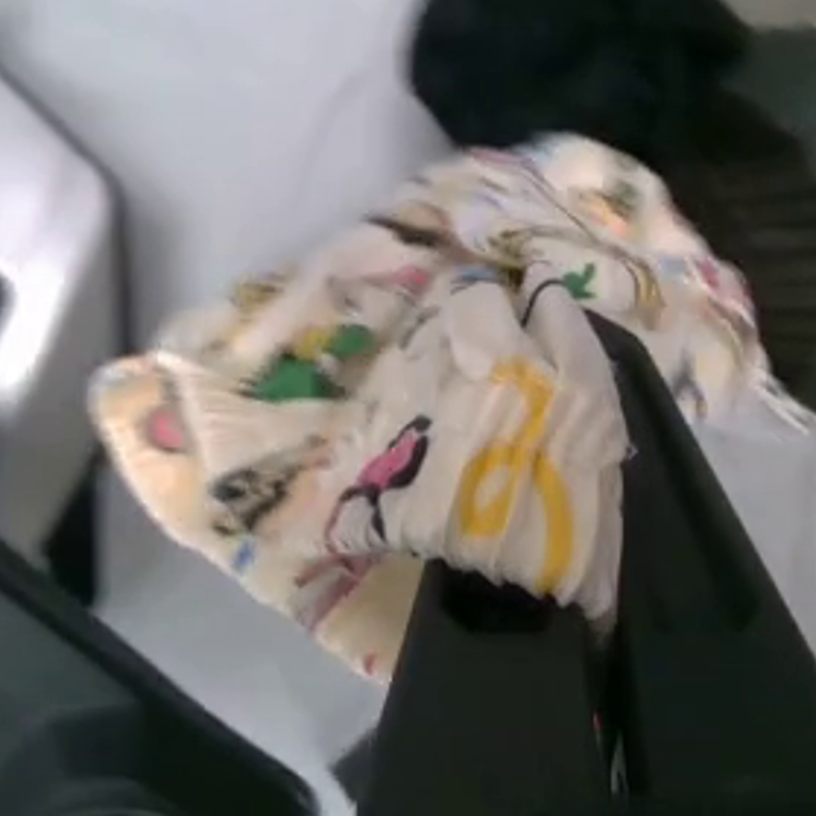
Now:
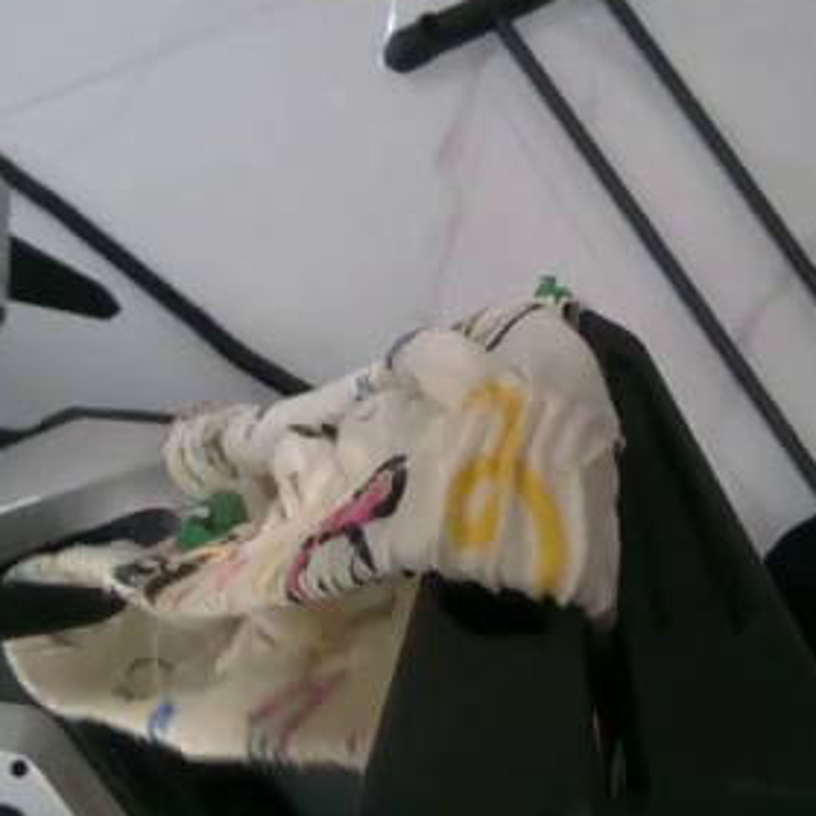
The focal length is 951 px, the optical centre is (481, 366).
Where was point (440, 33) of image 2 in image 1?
out of view
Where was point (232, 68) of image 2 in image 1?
out of view
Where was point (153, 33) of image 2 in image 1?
out of view
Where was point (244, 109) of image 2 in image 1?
out of view
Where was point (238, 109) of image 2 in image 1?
out of view
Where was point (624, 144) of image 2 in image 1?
out of view
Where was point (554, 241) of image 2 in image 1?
out of view
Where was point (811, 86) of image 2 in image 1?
out of view
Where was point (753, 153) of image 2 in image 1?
out of view
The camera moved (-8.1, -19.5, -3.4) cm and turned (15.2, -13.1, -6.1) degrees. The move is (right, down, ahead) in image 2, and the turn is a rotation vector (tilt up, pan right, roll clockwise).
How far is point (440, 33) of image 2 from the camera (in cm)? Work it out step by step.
Same point in image 1: out of view, so can't triangulate
Estimated depth ≈ 104.4 cm
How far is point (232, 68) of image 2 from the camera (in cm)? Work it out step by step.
Same point in image 1: out of view, so can't triangulate
Estimated depth ≈ 102.4 cm
